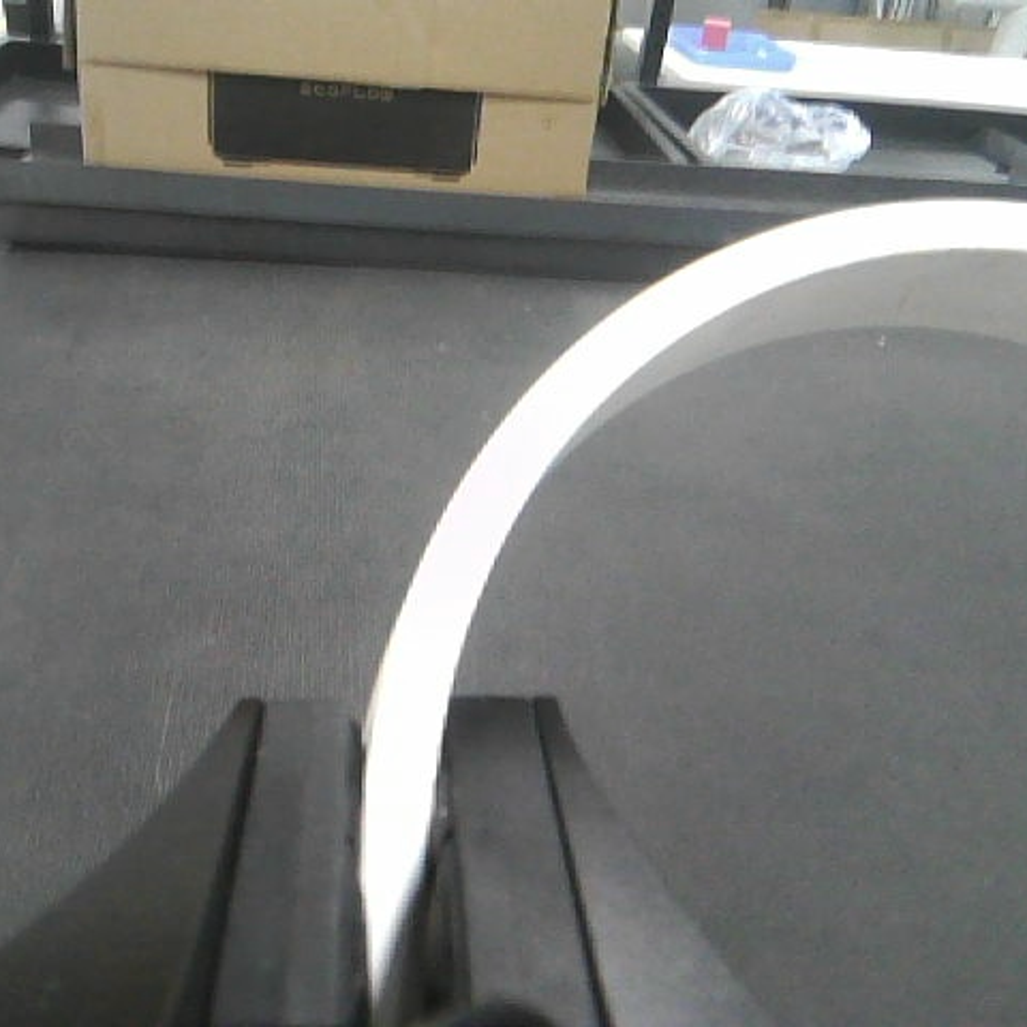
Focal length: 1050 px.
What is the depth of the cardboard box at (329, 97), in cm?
91.2
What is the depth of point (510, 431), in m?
0.13
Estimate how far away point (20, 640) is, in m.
0.54
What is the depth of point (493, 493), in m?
0.12
